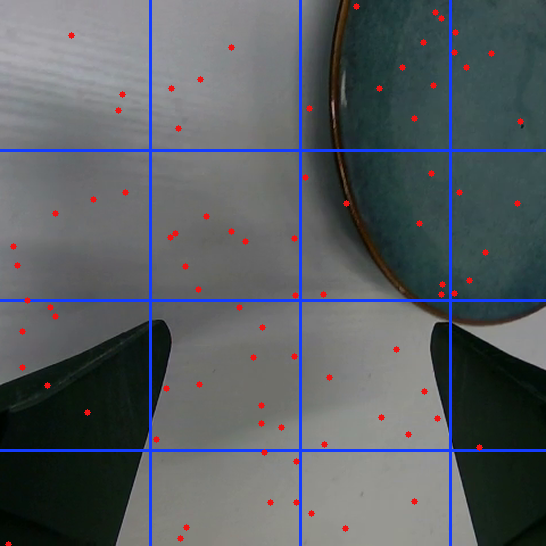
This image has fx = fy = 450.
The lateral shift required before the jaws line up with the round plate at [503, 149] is 10 cm right.
